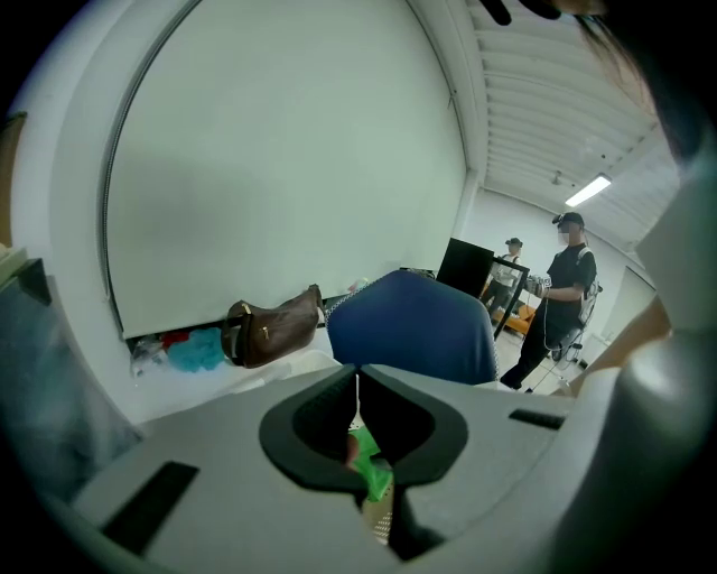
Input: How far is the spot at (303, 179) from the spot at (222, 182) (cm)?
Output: approximately 26.6 cm
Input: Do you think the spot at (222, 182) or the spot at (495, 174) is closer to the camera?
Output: the spot at (222, 182)
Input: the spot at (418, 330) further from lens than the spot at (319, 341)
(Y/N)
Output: N
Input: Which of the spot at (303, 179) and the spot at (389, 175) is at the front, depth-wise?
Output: the spot at (303, 179)
